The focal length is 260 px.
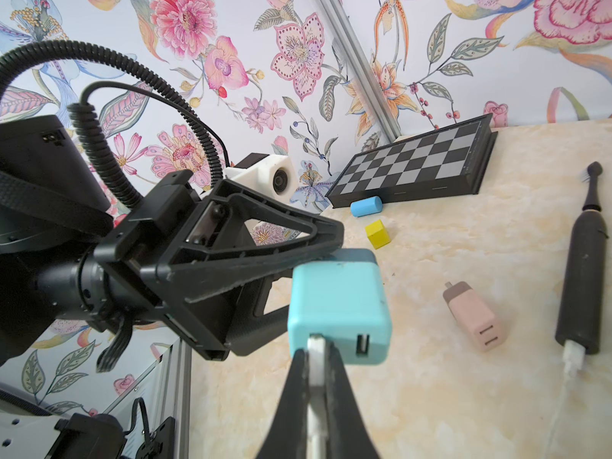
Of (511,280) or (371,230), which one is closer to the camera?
(511,280)

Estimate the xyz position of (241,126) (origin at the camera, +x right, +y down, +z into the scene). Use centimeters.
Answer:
(-15.1, -22.5, 60.1)

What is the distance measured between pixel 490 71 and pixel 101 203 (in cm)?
57.0

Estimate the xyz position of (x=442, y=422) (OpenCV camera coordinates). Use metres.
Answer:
(0.119, 0.156, 0.224)

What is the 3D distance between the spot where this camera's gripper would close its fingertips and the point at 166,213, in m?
0.093

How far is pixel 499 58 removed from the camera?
1.315 feet

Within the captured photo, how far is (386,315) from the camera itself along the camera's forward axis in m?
0.091

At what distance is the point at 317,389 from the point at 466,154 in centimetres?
42.9

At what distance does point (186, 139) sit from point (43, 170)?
484 millimetres

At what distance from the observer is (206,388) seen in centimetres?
45.1

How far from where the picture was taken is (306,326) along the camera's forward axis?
0.296 feet

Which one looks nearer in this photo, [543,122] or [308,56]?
[543,122]

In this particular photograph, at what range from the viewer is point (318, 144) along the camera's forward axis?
67.9 cm

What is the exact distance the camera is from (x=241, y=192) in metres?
0.140

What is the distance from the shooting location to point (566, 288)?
0.217 m

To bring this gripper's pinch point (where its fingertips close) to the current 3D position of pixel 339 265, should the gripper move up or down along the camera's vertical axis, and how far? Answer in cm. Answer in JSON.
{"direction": "up", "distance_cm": 3.3}

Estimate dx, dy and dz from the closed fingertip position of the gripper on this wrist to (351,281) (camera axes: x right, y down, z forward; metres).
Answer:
(0.014, -0.028, 0.006)

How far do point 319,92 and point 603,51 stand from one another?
1.635 ft

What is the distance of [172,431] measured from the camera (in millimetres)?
414

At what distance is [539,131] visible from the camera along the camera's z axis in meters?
0.385

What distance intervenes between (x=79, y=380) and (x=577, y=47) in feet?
3.438

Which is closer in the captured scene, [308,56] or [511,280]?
[511,280]

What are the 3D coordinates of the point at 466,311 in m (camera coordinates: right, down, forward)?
(0.149, 0.071, 0.234)

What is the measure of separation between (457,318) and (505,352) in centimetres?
4.5

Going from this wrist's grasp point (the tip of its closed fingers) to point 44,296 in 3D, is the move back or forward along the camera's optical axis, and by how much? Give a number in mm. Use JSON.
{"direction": "forward", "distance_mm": 48}

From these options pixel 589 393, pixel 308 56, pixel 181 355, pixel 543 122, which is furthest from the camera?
pixel 308 56

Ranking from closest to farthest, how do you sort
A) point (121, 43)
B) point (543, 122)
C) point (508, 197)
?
point (508, 197) → point (543, 122) → point (121, 43)
